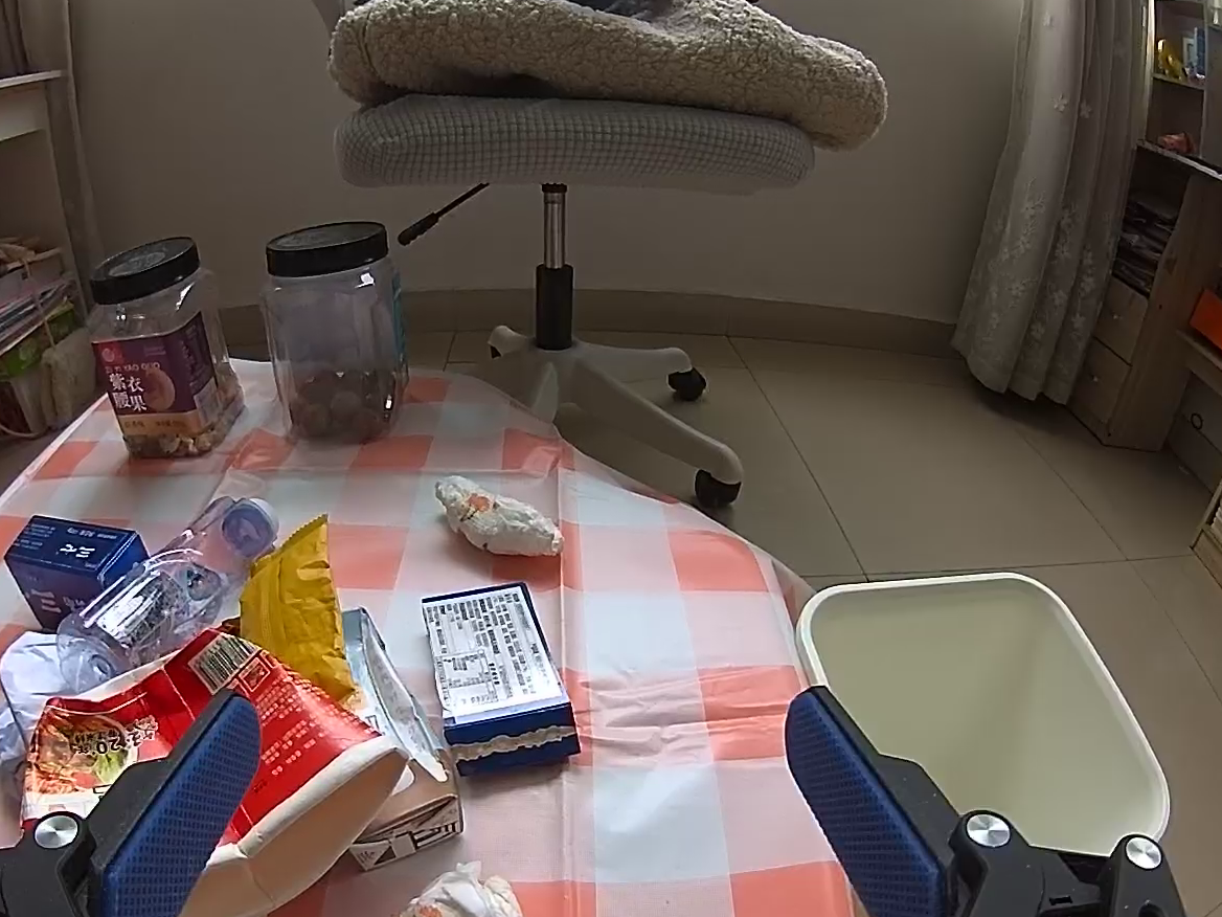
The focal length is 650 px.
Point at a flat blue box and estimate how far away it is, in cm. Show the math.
Pixel: (500, 671)
Opposite edges: (436, 691), (557, 668)
Apparent size = √((557 - 436)² + (691 - 668)²) = 123 px
True size ≈ 5.7 cm
Depth = focal length × true size / apparent size = 650 × 5.7 / 123 = 30.1 cm
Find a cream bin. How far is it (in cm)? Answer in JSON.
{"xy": [988, 702], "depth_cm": 38.6}
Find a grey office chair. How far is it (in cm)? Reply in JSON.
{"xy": [568, 138], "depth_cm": 46.4}
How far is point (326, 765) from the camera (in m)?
0.20
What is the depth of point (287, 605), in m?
0.29
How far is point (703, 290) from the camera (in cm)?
131.1
